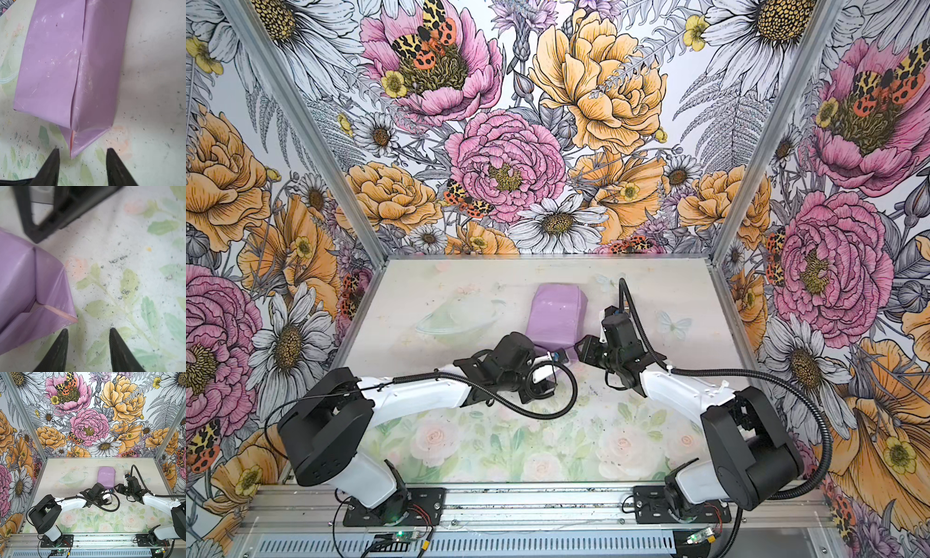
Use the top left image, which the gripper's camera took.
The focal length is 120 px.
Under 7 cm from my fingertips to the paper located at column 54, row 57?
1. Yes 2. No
2

